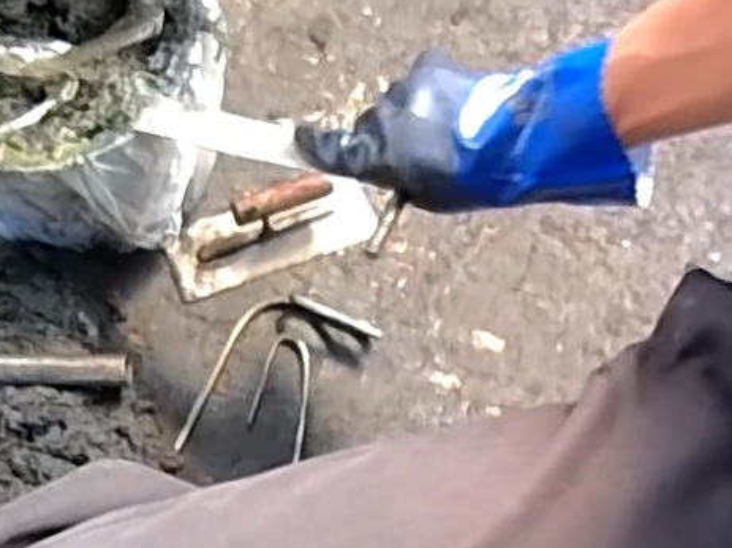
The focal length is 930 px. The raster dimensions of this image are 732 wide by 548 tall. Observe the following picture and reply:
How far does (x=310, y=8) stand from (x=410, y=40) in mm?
116

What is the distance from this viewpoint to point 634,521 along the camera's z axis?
34.6 cm

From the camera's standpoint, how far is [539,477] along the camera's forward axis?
336mm

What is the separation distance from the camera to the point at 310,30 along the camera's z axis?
100.8 cm

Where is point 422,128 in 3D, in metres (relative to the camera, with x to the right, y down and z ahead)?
(0.036, -0.093, 0.598)

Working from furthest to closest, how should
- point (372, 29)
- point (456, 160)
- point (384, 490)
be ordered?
point (372, 29) > point (456, 160) > point (384, 490)

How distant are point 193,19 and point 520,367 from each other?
16.40 inches

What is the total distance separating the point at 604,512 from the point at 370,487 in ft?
0.282

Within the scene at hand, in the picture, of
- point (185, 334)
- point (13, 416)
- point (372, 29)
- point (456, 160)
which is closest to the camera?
point (456, 160)

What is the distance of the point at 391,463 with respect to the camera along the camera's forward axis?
34.0 cm

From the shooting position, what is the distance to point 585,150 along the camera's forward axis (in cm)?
54.9

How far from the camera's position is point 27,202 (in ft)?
2.493

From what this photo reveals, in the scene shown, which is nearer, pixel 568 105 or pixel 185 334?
pixel 568 105

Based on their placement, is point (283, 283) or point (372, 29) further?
point (372, 29)

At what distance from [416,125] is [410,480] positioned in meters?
0.316

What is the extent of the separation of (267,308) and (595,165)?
15.25 inches

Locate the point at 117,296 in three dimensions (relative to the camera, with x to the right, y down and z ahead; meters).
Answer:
(-0.231, 0.021, 0.853)

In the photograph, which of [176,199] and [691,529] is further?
[176,199]

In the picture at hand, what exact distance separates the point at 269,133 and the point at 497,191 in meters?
0.193

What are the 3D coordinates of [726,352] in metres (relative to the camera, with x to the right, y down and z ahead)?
(0.155, 0.034, 0.413)

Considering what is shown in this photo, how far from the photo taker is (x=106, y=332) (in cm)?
83.4

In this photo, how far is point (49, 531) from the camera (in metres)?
0.322

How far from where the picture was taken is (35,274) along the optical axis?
0.830 meters
